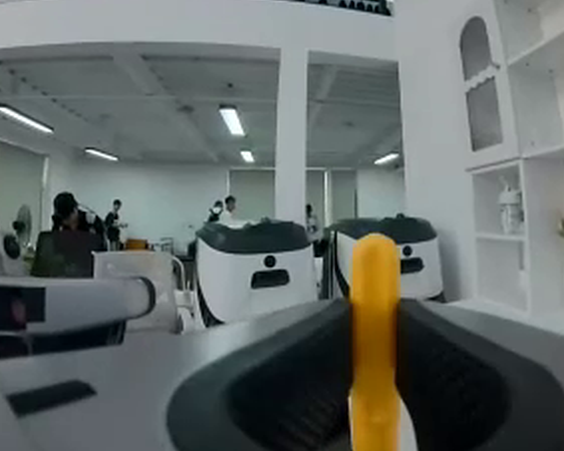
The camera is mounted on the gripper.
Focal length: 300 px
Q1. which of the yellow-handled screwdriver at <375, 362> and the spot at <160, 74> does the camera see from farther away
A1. spot at <160, 74>

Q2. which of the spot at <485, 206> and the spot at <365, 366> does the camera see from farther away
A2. spot at <485, 206>

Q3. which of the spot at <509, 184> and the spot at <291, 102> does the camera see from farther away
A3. spot at <291, 102>

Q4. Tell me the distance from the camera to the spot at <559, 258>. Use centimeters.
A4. 71.2

